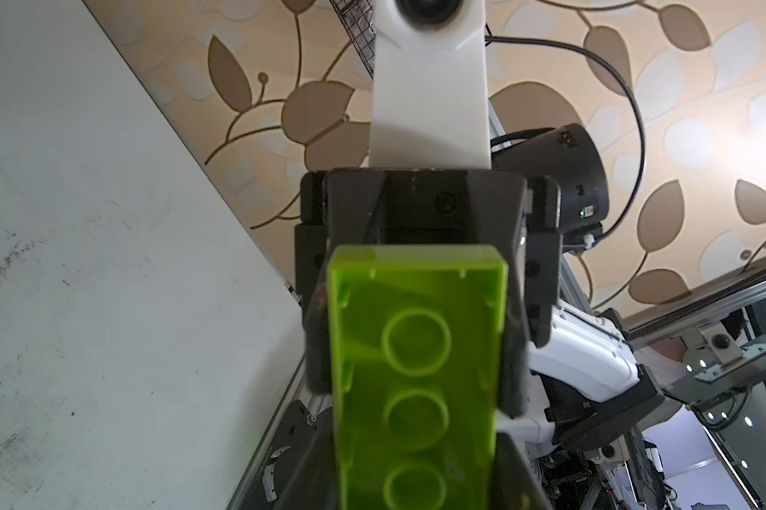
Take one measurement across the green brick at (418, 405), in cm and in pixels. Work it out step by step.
Real span ≈ 3.0 cm
Edge pixels: (334, 405), (495, 405)
Span in pixels = 495 - 334 = 161 px
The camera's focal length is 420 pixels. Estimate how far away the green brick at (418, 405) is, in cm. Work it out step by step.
Depth = focal length · real span / span in pixels = 420 · 3.0 / 161 = 7.8 cm
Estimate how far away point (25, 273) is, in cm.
36.1
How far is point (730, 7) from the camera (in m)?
0.586
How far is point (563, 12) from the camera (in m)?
0.602
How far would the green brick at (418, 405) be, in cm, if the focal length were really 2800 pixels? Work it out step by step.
Depth = focal length · real span / span in pixels = 2800 · 3.0 / 161 = 52.2 cm
